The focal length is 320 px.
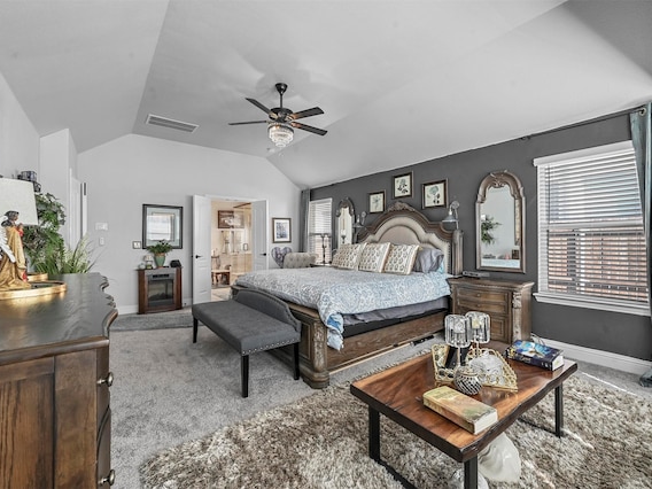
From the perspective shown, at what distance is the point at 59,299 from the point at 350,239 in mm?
5160

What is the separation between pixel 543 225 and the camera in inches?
143

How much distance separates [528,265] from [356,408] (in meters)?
2.72

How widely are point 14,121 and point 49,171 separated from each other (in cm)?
127

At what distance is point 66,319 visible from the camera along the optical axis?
997 millimetres

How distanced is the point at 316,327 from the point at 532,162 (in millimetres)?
3126

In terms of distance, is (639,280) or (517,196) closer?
(639,280)

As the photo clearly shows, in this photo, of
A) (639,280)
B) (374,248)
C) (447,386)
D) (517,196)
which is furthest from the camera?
(374,248)

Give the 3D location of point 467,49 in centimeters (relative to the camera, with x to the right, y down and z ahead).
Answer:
(131, -179, 294)

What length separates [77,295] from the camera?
1.44 meters

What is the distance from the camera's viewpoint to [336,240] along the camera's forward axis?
258 inches

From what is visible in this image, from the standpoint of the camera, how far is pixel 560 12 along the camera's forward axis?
2418 mm

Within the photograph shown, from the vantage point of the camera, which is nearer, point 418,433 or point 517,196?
point 418,433

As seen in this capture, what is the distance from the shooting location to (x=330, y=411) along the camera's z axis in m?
2.32

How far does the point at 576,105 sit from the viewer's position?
10.4 ft

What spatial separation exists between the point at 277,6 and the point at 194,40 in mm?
937

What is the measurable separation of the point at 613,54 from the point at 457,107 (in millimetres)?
1405

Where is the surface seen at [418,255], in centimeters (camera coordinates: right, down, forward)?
(127, 15, 437)

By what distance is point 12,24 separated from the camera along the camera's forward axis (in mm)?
2054

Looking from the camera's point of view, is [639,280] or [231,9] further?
[639,280]

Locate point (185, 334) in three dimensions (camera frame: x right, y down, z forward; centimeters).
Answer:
(-184, 118, 426)

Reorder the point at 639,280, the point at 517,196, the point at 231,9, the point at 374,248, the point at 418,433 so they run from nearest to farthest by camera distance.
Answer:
1. the point at 418,433
2. the point at 231,9
3. the point at 639,280
4. the point at 517,196
5. the point at 374,248

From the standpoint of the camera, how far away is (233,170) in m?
6.67
